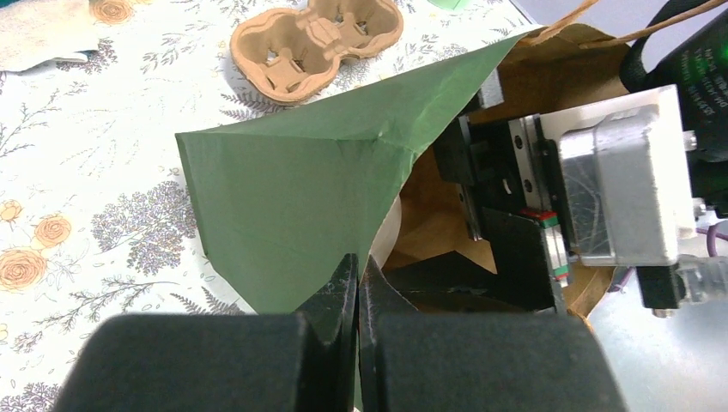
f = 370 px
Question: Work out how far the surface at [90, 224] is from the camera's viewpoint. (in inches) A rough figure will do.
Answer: In this image, the depth of the surface at [90, 224] is roughly 14 in.

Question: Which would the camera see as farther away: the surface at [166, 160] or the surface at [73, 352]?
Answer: Out of the surface at [166, 160] and the surface at [73, 352], the one further from the camera is the surface at [166, 160].

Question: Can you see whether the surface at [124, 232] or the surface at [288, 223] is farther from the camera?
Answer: Of the pair the surface at [124, 232] and the surface at [288, 223], the one farther out is the surface at [124, 232].

